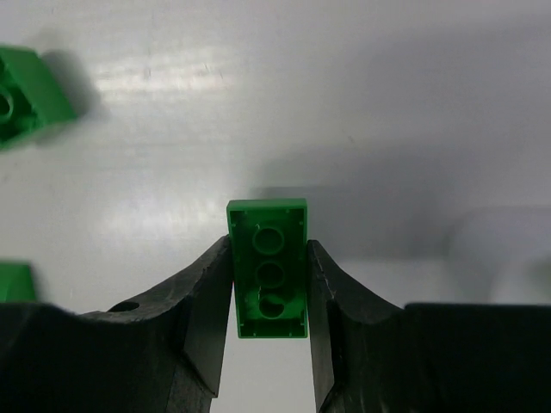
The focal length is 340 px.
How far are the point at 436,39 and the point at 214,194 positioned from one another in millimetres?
113

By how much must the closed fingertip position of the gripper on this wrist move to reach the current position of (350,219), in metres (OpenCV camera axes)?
(0.037, -0.011, 0.009)

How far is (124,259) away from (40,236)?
0.04 meters

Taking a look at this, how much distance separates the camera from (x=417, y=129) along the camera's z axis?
0.14 meters

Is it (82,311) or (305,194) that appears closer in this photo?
(305,194)

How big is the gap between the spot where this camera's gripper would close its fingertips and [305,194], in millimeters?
29

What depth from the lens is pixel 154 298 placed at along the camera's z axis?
0.266ft

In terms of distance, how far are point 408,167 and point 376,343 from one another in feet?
0.39

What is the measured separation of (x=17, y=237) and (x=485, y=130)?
0.23 m

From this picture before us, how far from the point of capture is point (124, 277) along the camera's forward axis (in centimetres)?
17.4

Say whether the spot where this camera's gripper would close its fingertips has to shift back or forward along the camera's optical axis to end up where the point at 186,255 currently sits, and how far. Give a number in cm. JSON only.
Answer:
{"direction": "forward", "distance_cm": 1.9}

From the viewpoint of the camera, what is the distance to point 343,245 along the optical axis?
0.16 m

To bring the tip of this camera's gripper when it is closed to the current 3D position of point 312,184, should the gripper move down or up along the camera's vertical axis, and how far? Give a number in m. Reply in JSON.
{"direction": "up", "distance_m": 0.028}

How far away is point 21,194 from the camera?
6.31 inches

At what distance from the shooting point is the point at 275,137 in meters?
0.15

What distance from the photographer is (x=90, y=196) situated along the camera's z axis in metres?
0.16

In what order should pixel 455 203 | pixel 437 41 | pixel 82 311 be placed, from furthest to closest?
pixel 82 311 → pixel 455 203 → pixel 437 41

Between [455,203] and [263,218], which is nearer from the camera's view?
[263,218]

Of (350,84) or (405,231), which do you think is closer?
(350,84)

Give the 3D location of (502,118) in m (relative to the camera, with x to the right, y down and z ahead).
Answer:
(0.092, -0.036, 0.141)

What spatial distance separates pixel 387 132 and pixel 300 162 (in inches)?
1.55

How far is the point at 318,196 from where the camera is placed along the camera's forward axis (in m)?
0.15

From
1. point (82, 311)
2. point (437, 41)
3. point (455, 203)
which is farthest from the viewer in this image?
point (82, 311)

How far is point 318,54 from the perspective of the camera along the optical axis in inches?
5.31

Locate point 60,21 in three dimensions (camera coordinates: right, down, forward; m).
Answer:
(-0.089, -0.073, 0.134)

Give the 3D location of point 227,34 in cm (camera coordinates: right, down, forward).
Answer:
(-2.2, -6.8, 13.4)
